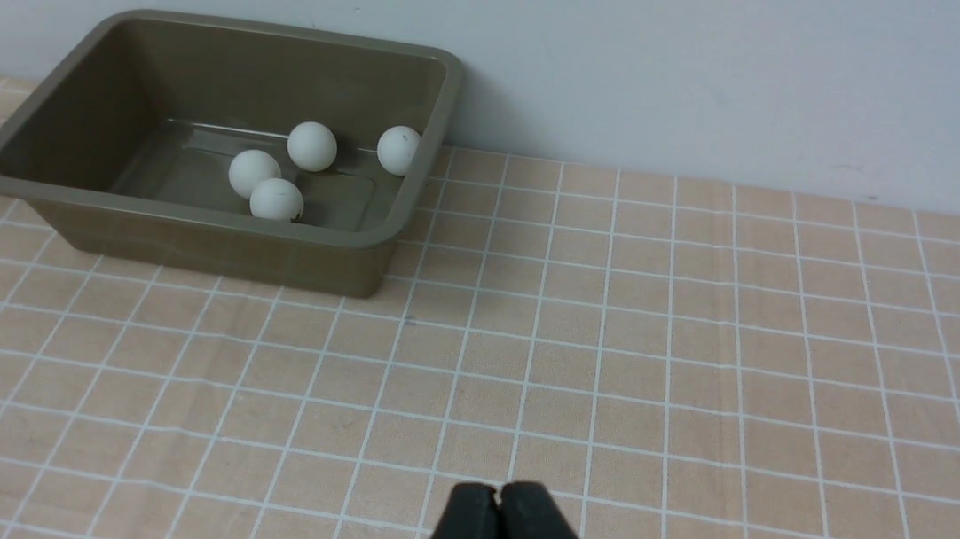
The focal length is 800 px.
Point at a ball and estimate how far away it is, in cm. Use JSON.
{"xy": [310, 138], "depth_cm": 64.9}
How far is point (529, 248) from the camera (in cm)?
62.5
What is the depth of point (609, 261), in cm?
61.8
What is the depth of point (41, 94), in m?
0.584
